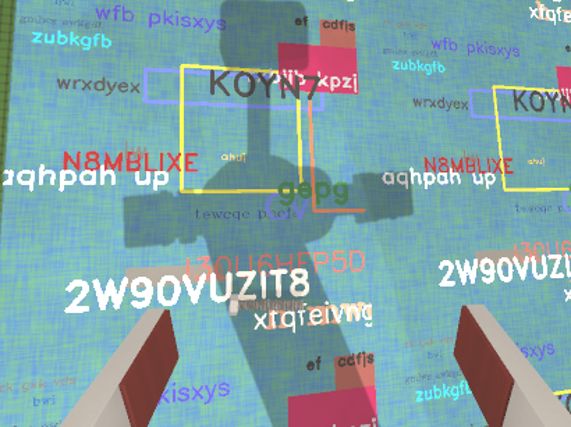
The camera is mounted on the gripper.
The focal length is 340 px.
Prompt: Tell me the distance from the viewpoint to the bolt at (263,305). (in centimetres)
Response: 23.4 cm

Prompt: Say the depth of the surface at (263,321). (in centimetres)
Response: 24.3 cm

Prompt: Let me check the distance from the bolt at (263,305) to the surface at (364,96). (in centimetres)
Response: 17.8 cm

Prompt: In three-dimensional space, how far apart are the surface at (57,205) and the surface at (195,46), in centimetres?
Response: 14.4 cm

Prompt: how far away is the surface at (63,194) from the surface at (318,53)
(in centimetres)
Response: 20.7 cm

